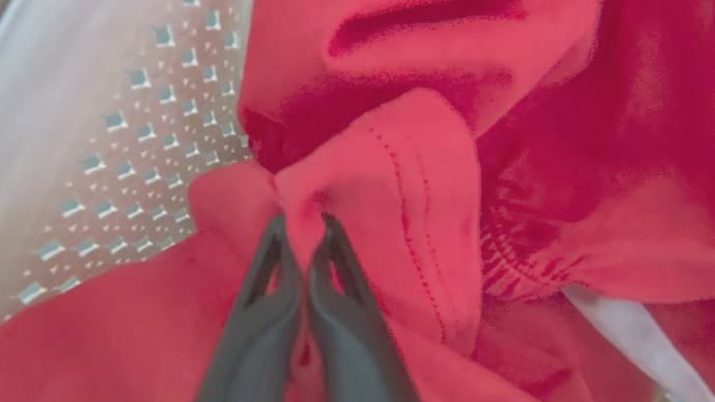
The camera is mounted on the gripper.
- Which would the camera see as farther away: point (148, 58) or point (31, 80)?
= point (148, 58)
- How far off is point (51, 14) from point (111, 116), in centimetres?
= 3.4
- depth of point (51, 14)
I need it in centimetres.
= 8.7
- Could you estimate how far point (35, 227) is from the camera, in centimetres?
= 11.4
